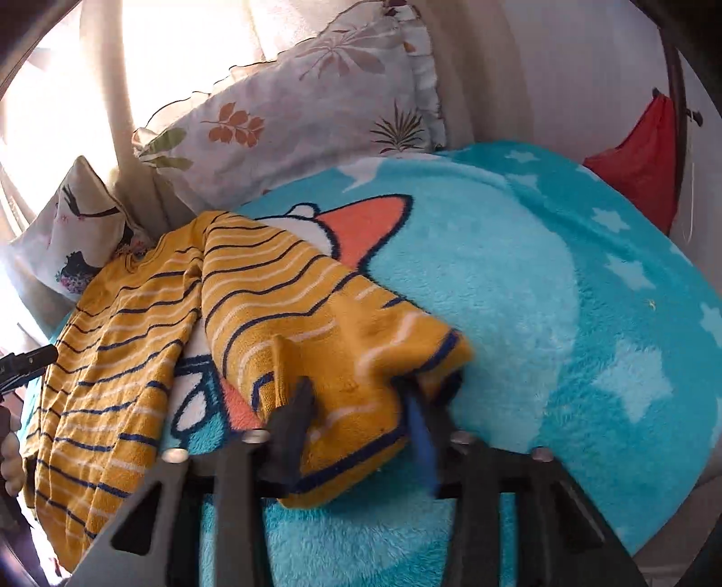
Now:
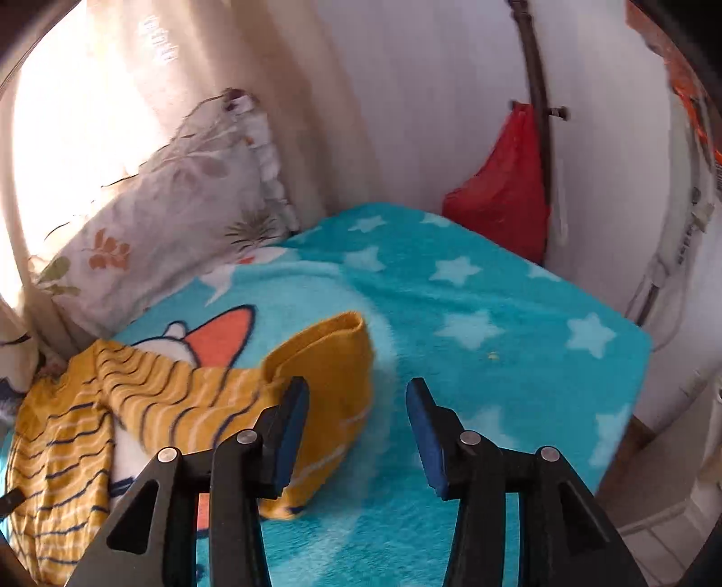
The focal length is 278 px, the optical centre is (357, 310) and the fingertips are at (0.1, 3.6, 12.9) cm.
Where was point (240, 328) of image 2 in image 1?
[392, 213]
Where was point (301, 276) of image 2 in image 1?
[463, 178]
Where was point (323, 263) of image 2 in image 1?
[488, 172]
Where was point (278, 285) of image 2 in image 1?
[438, 181]
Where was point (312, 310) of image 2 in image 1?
[479, 209]
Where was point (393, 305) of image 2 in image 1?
[562, 230]
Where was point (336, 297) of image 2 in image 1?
[505, 204]
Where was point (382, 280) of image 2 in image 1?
[549, 204]
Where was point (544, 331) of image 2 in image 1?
[684, 301]
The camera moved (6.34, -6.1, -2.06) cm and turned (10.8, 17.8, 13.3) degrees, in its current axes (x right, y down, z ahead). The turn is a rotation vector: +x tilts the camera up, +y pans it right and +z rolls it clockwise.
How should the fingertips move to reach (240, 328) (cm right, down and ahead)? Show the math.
In image 1: (392, 213)
Lens distortion: too large to triangulate
Depth by eye ~ 28.5 cm
Right of the camera ~ -12.7 cm
Down from the camera ~ 2.0 cm
From the fingertips = (right, down, depth) - fingertips = (-12.7, 2.0, 28.5) - (0.1, 3.6, 12.9) = (-12.8, -1.6, 15.6) cm
Between the fingers? no
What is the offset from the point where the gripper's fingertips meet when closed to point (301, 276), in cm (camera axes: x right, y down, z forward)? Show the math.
In image 1: (463, 178)
Lens distortion: too large to triangulate
Depth by eye ~ 32.2 cm
Right of the camera = (x - centre x) * depth / focal length = (301 - 357) * 32.2 / 278 = -6.5 cm
Down from the camera = (y - centre y) * depth / focal length = (276 - 310) * 32.2 / 278 = -3.9 cm
From the fingertips = (right, down, depth) - fingertips = (-6.5, -3.9, 32.2) - (0.1, 3.6, 12.9) = (-6.6, -7.5, 19.3) cm
Between the fingers? no
